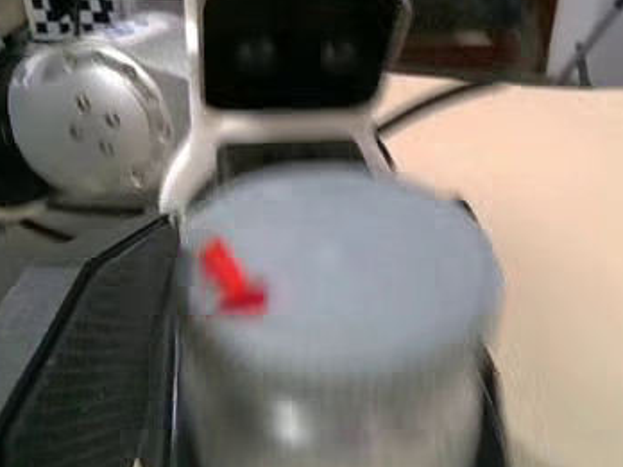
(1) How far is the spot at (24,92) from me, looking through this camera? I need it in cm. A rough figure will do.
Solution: 26 centimeters.
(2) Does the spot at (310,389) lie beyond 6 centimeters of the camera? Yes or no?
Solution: Yes.
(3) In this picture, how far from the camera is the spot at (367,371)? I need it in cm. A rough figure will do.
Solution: 8 centimeters.
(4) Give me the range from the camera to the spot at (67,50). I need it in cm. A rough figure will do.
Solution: 25 centimeters.
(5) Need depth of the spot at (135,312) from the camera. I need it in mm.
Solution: 84 millimeters.
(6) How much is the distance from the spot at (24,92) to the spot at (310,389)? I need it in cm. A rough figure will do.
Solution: 22 centimeters.
